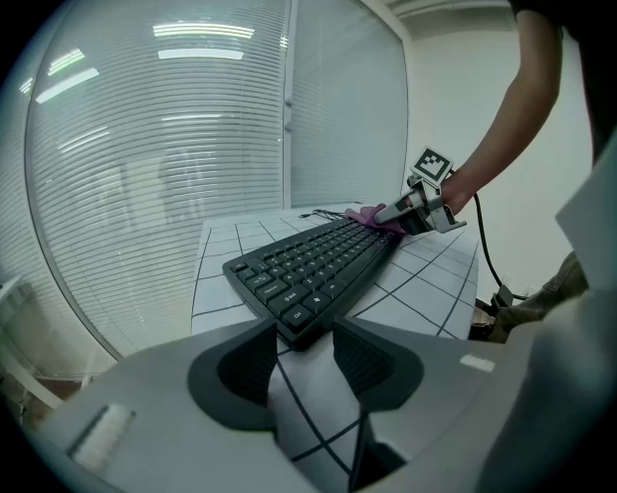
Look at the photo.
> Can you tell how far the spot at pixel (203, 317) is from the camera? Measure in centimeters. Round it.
about 12cm
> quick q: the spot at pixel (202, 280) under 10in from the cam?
yes
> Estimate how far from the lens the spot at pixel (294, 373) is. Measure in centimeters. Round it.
about 9cm
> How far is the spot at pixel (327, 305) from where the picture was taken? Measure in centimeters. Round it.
about 13cm
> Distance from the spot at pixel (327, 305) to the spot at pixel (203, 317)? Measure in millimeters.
about 123mm
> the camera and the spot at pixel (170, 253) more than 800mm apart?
no
